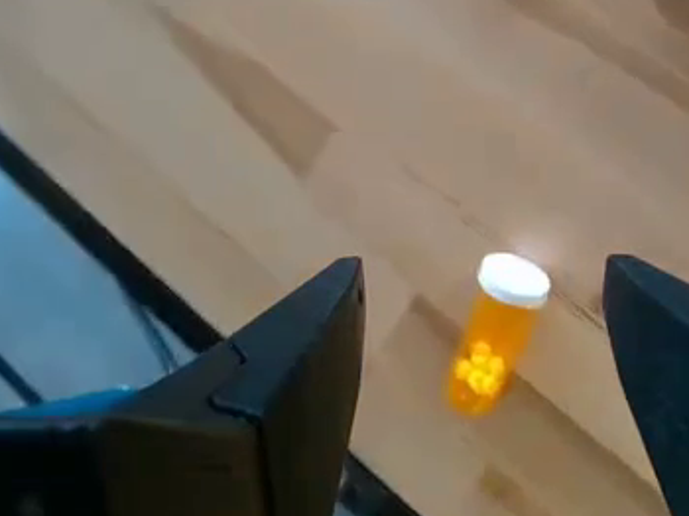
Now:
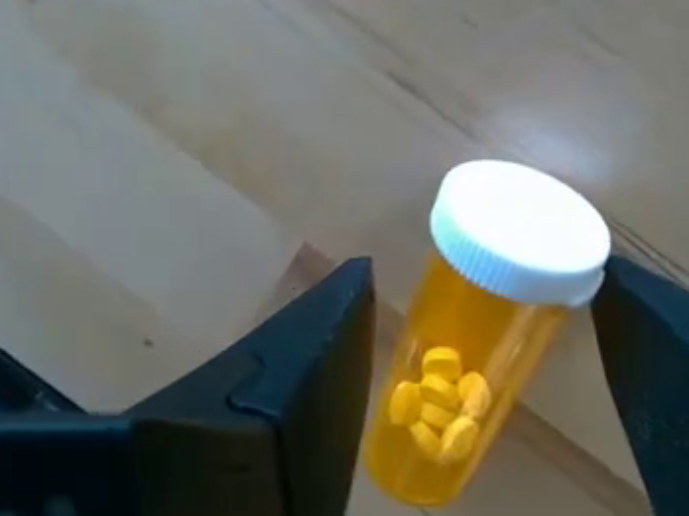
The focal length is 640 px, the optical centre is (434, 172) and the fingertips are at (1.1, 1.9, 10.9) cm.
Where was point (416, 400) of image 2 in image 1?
[469, 368]
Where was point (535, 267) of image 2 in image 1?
[519, 292]
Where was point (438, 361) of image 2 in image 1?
[478, 348]
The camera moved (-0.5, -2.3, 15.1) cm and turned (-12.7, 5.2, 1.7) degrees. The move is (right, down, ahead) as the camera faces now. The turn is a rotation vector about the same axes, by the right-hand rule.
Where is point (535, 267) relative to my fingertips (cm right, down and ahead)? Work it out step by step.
Same point in image 1: (519, 292)
Lens distortion: small
Corrected for the turn = (519, 292) rotated by (12.7, -5.2, -1.7) degrees = (461, 147)
Disparity in y = 147 − 267 = -120 px
Pixels from centre = 147 − 172 = -25 px
Depth = (focal length × move down − pixels from centre × move ahead) / disparity = (640 × (-2.3) − (-25) × 15.1) / (-120) = (-1472 − (-377.5)) / (-120) = -1094.5 / (-120) = 9.1 cm
Right of the camera = (x − centre x) × depth / focal length = (535 − 434) × 9.1 / 640 = 1.4 cm
Down from the camera = (y − centre y) × depth / focal length = (267 − 172) × 9.1 / 640 = 1.4 cm
From the fingertips = (right, down, depth) − fingertips = (1.4, 1.4, 9.1) − (1.1, 1.9, 10.9) = (0.3, -0.5, -1.8) cm
Between the fingers? maybe
